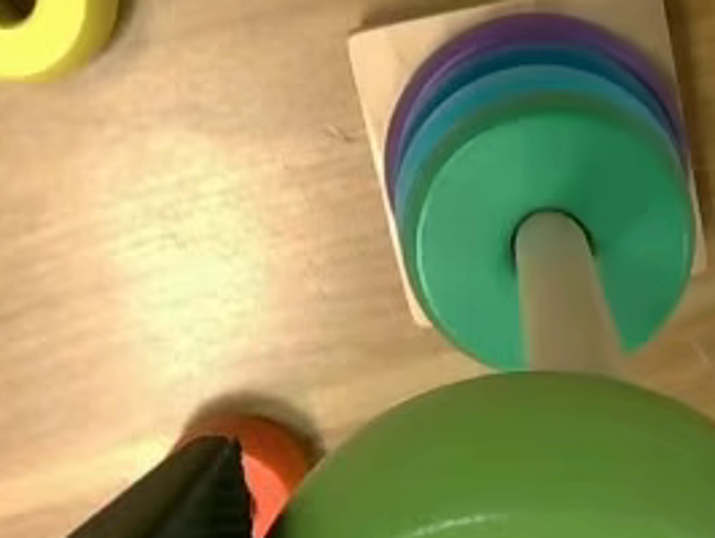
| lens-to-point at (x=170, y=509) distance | 0.08 m |
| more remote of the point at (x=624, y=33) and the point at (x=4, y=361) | The point at (x=4, y=361) |
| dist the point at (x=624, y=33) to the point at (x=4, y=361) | 0.21 m |
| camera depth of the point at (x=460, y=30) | 0.27 m |
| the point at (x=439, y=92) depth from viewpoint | 0.24 m |
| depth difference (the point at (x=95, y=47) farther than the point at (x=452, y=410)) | 0.20 m |
